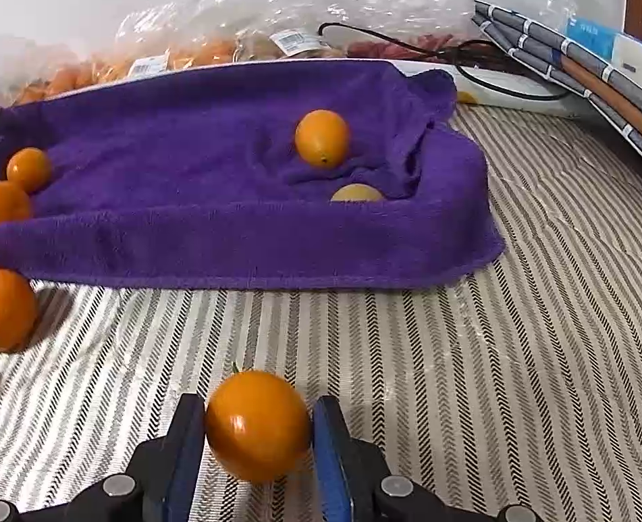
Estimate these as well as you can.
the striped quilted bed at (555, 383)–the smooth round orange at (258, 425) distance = 116 millimeters
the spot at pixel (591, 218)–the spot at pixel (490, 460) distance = 173 millimeters
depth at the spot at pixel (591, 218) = 216 millimeters
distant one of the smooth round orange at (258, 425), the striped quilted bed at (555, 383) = the striped quilted bed
